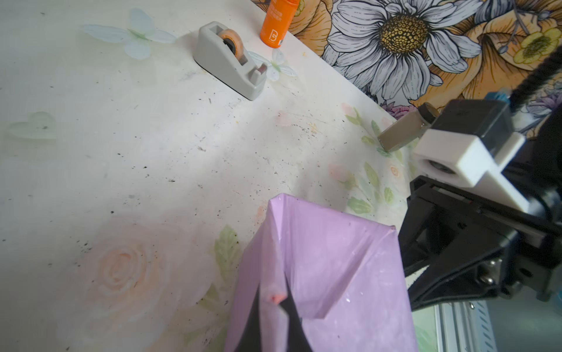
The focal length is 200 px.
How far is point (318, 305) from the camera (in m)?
0.096
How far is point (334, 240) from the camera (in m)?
0.117
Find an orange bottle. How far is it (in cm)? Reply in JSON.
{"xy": [285, 15], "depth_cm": 39.3}
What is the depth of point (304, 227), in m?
0.115
